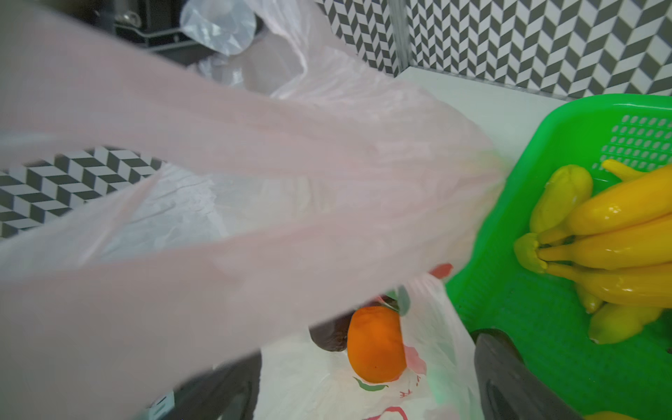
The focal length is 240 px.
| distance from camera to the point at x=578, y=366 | 22.9 cm. |
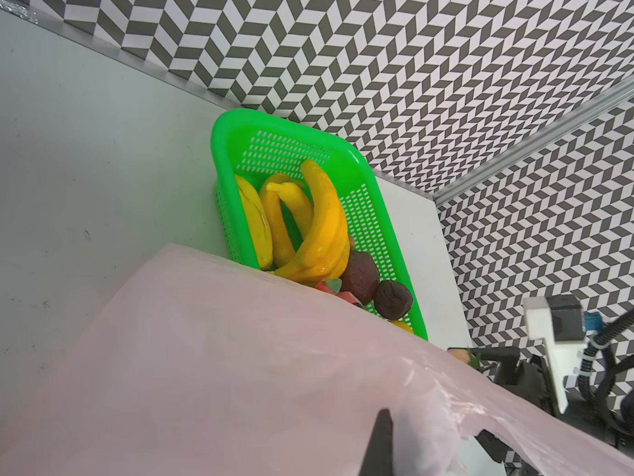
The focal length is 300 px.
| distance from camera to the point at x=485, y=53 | 47.2 cm. |
